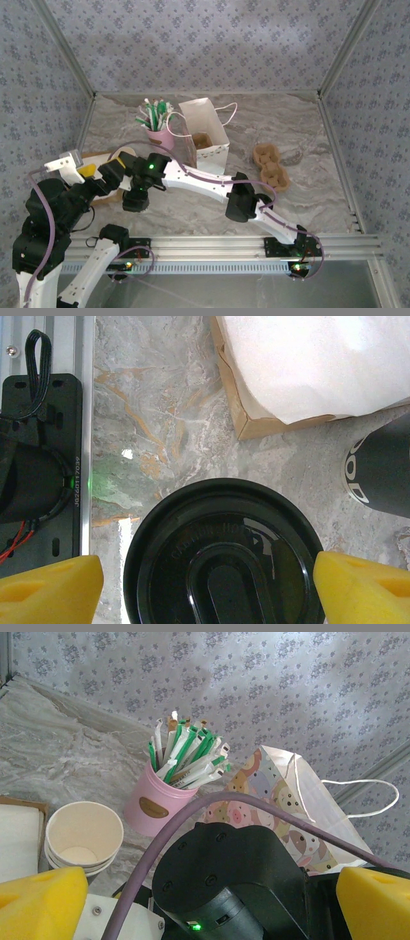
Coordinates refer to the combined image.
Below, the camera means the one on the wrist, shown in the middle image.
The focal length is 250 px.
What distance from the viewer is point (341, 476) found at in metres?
0.216

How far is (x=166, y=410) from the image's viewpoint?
22.9cm

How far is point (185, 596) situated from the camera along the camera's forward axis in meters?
0.110

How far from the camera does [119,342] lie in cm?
23.7

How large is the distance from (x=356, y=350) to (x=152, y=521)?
19.9 centimetres

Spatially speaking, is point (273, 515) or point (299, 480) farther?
point (299, 480)

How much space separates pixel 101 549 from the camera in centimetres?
22.0

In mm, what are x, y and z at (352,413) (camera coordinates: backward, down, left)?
(-183, -42, -109)

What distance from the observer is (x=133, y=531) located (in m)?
0.220

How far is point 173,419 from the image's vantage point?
228 mm

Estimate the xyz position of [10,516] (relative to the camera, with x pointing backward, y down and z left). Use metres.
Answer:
(-0.167, 0.031, 0.132)

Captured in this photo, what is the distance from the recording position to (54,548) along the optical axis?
8.35 inches

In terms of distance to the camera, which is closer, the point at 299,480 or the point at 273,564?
the point at 273,564

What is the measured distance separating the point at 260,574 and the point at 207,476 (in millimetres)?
122

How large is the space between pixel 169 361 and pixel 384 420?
0.667ft

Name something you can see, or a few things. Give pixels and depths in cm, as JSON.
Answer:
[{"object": "dark cylinder", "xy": [381, 473], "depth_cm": 15.6}, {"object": "takeout coffee", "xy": [224, 563], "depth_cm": 11.1}]

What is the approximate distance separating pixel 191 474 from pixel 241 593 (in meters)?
0.128

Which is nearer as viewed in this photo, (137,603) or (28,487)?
(137,603)
